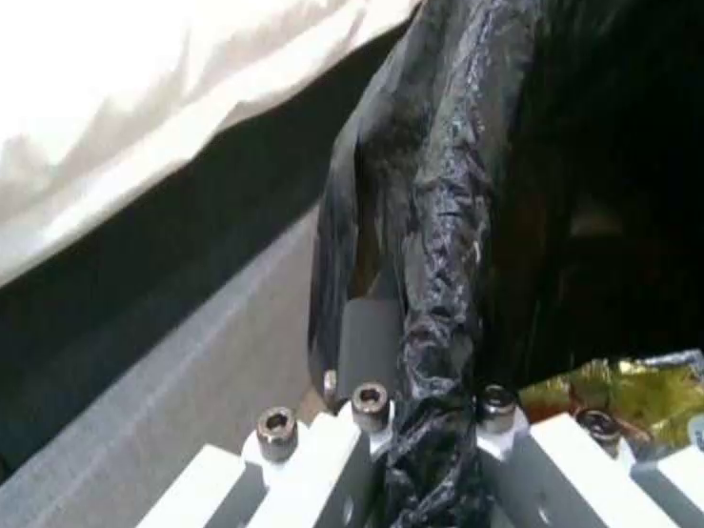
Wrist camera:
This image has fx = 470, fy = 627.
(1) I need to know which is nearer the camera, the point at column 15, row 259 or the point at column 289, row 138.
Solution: the point at column 15, row 259
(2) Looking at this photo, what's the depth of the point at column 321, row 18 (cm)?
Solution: around 41 cm
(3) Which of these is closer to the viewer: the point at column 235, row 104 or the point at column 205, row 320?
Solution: the point at column 235, row 104
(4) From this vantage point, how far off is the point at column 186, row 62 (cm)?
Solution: around 32 cm
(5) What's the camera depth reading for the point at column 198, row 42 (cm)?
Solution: around 32 cm
